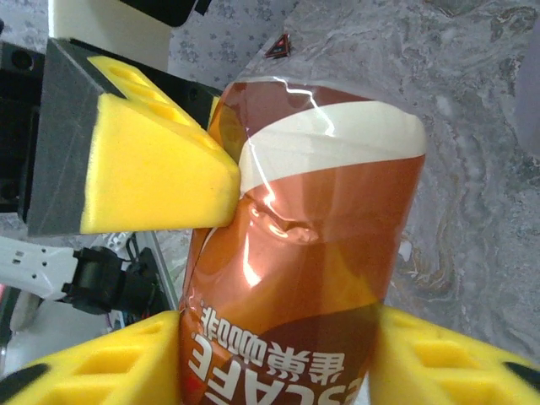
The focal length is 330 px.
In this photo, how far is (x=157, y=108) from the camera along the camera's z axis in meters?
0.088

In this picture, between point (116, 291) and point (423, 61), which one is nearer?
point (423, 61)

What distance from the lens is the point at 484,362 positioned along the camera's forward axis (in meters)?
0.062

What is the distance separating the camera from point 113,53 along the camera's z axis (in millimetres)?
130

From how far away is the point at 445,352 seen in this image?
0.070m

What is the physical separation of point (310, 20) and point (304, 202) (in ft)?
2.152

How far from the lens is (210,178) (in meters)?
0.077

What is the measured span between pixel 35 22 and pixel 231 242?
0.667 metres

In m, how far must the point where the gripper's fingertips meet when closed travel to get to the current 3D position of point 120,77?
0.085

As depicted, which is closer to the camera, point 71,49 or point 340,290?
point 340,290

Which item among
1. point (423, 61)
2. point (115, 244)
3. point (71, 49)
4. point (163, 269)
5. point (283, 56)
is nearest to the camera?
point (71, 49)

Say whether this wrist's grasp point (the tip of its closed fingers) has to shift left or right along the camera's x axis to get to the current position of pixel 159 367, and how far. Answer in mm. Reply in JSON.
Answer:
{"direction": "left", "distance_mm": 24}

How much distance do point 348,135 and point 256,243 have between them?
30 mm

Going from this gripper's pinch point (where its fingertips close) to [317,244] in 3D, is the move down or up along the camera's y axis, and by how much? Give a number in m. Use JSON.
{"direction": "up", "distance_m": 0.027}

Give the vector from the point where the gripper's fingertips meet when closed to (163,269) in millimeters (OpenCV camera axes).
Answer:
(-187, 80, 474)

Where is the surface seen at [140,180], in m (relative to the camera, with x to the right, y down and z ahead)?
(-0.030, -0.005, 0.077)

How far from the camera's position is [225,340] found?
0.071 m

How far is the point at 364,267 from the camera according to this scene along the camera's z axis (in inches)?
2.79

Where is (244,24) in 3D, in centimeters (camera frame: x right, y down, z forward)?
(-5.7, -37.6, 69.2)

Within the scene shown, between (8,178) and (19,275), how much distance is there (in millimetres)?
378

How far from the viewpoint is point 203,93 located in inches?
5.77

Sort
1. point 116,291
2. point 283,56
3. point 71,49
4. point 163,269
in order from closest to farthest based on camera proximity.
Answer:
1. point 71,49
2. point 116,291
3. point 163,269
4. point 283,56

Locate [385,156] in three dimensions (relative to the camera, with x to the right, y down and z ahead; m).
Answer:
(0.024, -0.010, 0.069)

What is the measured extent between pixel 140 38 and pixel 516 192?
0.331 m

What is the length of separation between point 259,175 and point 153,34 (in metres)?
0.105

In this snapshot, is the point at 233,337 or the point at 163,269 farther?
the point at 163,269

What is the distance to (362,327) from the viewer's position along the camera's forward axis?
0.243 feet
